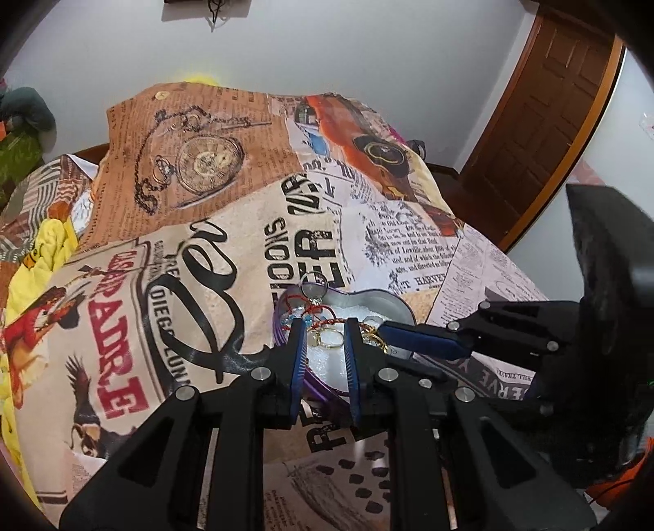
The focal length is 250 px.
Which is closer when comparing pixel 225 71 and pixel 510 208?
pixel 225 71

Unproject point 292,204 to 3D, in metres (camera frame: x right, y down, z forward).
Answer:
(-0.037, -0.063, 0.263)

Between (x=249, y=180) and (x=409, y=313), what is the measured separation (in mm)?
312

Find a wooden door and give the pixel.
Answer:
(544, 119)

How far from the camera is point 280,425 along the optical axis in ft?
0.222

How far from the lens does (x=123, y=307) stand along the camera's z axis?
0.148 metres

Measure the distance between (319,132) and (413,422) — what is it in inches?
25.50

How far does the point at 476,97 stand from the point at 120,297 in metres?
2.258

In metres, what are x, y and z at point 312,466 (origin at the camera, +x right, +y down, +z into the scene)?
(-0.009, 0.122, 0.114)

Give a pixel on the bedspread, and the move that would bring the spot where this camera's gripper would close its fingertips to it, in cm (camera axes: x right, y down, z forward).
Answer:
[204,262], offset (-11.4, -3.6, 8.5)

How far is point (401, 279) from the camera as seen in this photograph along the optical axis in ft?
0.812

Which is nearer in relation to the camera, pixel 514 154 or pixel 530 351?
pixel 530 351

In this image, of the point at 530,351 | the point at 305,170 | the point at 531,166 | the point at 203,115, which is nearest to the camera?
the point at 530,351

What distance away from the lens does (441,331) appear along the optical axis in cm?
13.1

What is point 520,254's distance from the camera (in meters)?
1.016

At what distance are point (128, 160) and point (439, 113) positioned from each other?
1.891 meters

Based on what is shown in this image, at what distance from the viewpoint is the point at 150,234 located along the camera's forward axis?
306 mm

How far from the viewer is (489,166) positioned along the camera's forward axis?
1641 millimetres

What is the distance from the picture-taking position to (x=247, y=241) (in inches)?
9.51
